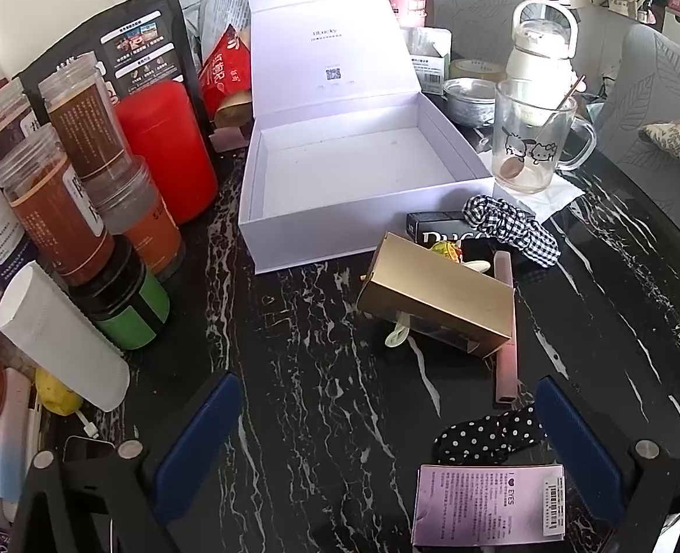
Of the pink bar @ (507, 375) and the polka-dot scrunchie @ (487, 435), which has the smaller depth?

Going with the polka-dot scrunchie.

Compute the norm of the vector from the open white gift box @ (351, 177) to the spot at (504, 129).

They're about 17.5 centimetres apart.

The gold box @ (436, 303) closer than 10 centimetres to the lens? Return a boolean.

false

So how far is the pink bar @ (507, 375) from the black marble table @ (299, 399)?

They're about 14.3 centimetres apart.

